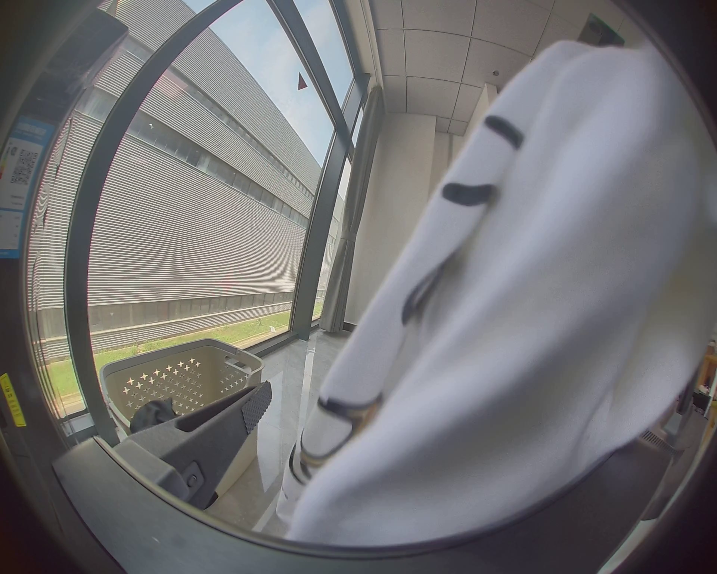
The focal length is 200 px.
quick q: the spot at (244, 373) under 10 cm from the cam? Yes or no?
No
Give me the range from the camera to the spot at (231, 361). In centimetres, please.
36.7 cm
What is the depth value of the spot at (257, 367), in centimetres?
35.6 cm
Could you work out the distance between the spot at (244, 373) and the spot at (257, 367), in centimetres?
3.4 cm
